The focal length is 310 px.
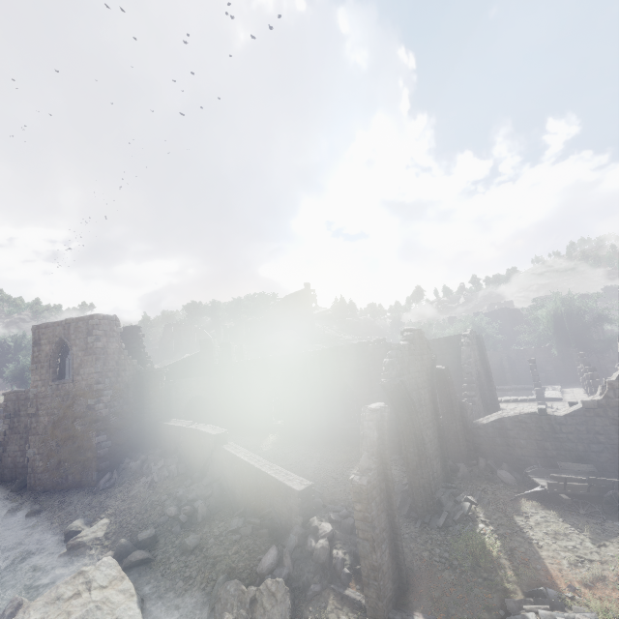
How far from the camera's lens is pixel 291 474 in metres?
13.8

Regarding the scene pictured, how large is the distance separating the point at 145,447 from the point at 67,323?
35.2 feet

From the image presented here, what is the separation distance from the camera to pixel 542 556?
32.6ft

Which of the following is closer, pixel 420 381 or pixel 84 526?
pixel 420 381

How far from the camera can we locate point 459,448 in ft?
56.3

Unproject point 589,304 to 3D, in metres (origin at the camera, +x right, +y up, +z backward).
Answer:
(33.81, 0.64, -37.38)

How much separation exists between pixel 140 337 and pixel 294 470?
1816 cm

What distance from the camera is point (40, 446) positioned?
21.4 m

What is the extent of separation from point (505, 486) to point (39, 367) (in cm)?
3012

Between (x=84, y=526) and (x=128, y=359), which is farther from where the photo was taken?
(x=128, y=359)

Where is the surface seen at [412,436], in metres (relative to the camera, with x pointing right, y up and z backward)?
(4.28, -5.28, -12.85)

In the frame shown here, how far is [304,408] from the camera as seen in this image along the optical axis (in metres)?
25.1

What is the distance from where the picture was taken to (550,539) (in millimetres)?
10656

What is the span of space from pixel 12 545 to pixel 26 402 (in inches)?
454

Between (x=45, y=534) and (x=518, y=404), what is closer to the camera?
(x=45, y=534)

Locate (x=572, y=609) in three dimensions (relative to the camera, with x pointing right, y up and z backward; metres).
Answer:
(6.94, -7.94, -8.18)

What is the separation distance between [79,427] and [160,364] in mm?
43305

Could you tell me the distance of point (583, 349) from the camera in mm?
38312

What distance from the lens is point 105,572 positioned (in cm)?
1078

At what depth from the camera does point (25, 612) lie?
8617 mm

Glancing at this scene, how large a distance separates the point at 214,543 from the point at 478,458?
13.7 m

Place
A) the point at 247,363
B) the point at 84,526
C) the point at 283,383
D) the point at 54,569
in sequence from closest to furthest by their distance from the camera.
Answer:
the point at 54,569 < the point at 84,526 < the point at 283,383 < the point at 247,363

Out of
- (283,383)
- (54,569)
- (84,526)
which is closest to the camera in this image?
(54,569)
